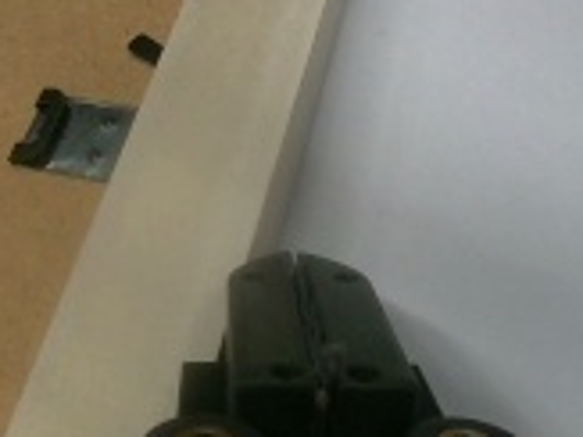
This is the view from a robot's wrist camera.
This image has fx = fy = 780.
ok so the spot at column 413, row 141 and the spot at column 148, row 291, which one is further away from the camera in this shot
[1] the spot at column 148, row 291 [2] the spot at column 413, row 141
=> [2]
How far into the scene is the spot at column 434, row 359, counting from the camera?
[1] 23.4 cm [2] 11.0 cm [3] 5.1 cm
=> [2]
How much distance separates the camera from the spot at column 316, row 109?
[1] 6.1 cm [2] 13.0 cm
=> [2]
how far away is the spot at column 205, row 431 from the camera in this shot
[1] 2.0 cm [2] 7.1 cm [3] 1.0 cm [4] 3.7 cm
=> [2]
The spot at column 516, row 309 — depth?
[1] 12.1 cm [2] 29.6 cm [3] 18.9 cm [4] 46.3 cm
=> [1]
